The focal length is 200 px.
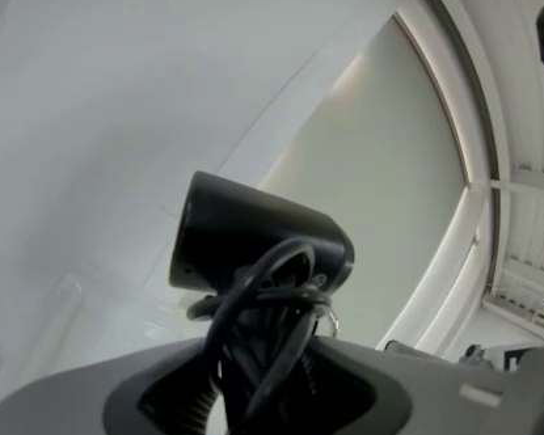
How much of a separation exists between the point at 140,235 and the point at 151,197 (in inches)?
3.25

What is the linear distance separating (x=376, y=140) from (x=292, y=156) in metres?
0.43

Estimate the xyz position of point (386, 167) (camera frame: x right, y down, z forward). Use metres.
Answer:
(0.510, -0.234, 0.836)

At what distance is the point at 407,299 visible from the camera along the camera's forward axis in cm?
115.4

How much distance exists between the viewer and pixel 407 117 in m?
0.87

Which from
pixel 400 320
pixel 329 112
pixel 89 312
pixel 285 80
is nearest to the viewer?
pixel 89 312

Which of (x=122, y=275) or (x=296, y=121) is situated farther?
(x=296, y=121)

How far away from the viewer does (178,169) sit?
377 millimetres

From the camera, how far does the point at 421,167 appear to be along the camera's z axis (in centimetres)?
97.2

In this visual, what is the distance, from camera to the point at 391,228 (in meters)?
0.92

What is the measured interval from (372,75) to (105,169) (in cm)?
102.1

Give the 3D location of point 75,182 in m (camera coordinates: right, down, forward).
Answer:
(-0.386, -0.083, 0.288)

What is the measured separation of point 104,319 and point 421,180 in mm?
1430

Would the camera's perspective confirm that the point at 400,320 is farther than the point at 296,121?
Yes

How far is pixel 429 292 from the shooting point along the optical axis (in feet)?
3.80

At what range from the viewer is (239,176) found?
0.43m

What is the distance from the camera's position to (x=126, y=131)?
1.059 ft

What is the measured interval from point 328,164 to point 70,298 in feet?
2.69

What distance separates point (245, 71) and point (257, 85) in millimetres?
43

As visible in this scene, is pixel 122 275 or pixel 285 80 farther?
pixel 285 80

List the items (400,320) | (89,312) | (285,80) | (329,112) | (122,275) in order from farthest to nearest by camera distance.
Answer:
(400,320), (329,112), (285,80), (122,275), (89,312)

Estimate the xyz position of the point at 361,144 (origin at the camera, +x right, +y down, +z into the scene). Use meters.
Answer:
(0.355, -0.294, 0.755)

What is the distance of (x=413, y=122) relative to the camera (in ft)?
2.94
